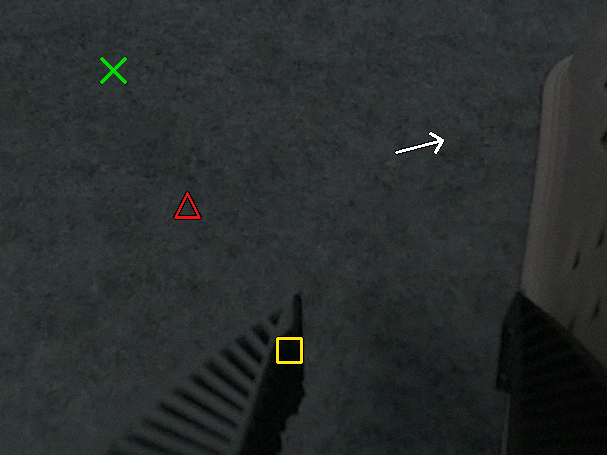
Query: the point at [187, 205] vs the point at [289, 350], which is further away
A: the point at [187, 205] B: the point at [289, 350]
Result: A
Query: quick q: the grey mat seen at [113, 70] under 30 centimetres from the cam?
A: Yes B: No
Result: A
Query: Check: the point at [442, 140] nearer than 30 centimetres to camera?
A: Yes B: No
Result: A
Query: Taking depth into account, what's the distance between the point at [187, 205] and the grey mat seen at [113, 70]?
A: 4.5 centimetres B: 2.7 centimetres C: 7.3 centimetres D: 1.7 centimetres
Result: A
